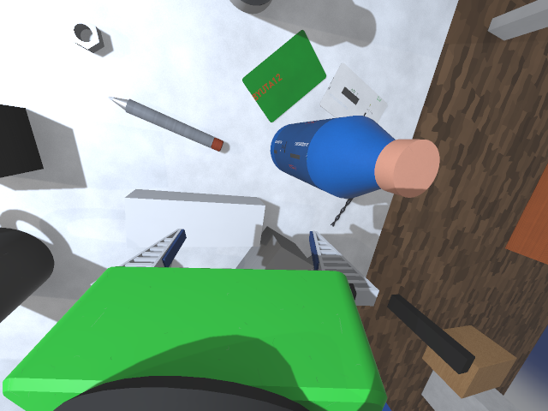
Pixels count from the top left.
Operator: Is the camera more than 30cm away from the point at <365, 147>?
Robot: No.
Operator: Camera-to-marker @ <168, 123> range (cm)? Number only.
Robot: 20.7
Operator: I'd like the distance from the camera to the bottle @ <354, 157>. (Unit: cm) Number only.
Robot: 13.0
